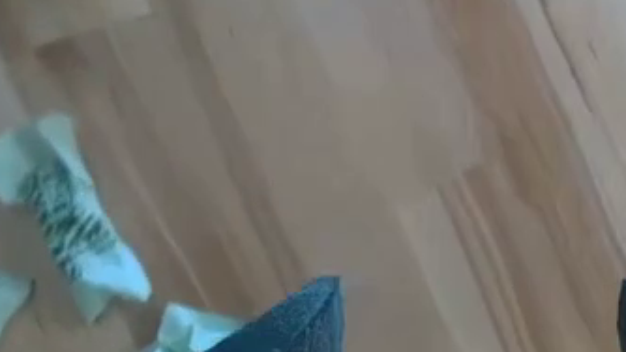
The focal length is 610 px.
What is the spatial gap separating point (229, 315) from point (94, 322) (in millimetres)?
37

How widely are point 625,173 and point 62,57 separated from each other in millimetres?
197

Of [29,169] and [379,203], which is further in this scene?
[379,203]

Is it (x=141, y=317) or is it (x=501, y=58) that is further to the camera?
(x=501, y=58)

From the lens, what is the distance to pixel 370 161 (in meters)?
0.21

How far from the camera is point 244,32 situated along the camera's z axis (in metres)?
0.21

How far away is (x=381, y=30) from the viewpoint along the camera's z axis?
0.702 ft

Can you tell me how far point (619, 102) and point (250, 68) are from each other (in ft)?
0.46

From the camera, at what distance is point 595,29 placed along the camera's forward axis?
227 millimetres

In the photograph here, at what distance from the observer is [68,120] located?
0.19 metres

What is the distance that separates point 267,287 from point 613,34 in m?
0.17

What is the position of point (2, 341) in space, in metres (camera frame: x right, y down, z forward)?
(-0.084, 0.046, 0.185)

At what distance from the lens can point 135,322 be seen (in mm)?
190

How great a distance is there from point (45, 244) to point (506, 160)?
0.15 metres

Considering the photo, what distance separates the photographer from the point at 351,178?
0.20m

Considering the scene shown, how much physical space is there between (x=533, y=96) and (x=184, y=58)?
122 mm

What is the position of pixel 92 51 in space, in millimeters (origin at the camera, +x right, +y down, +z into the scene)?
(-65, -37, 200)

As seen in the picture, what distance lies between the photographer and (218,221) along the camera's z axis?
0.647 feet

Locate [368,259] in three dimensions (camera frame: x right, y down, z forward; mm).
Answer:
(19, 28, 201)

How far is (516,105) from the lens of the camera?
0.22 metres
